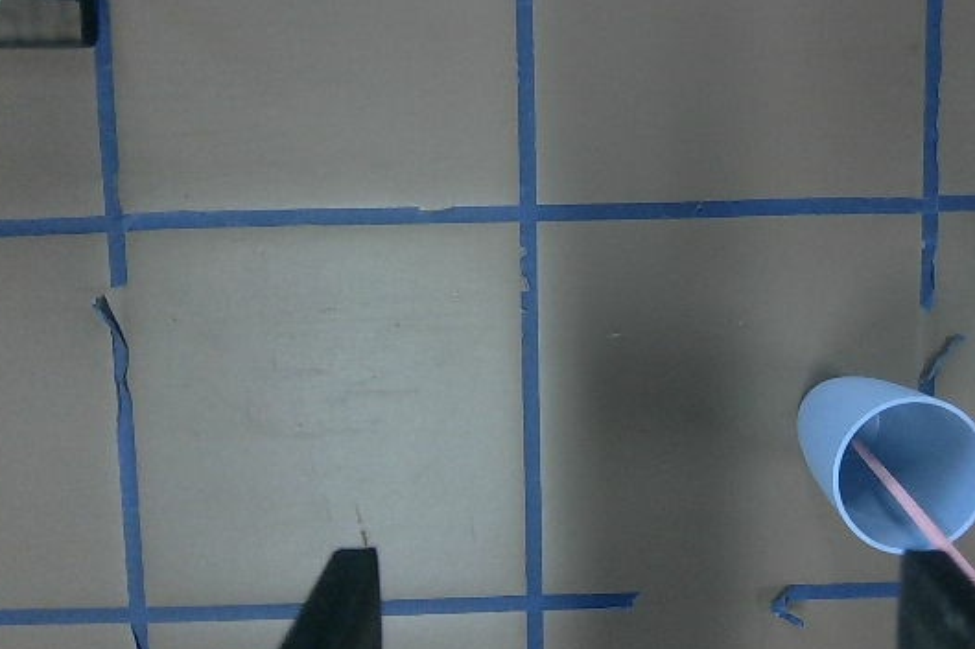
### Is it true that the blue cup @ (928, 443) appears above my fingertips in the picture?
Yes.

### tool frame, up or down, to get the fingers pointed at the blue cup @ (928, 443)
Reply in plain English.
For pointing at the blue cup @ (928, 443), the required vertical shift in the tool frame is down.

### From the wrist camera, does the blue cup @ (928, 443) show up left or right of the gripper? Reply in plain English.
Horizontally, the blue cup @ (928, 443) is offset from the gripper to the right.

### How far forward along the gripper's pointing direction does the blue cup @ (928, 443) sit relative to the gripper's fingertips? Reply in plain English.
Only counting the approach direction, the blue cup @ (928, 443) is forward of the fingertip plane by 0.305 meters.

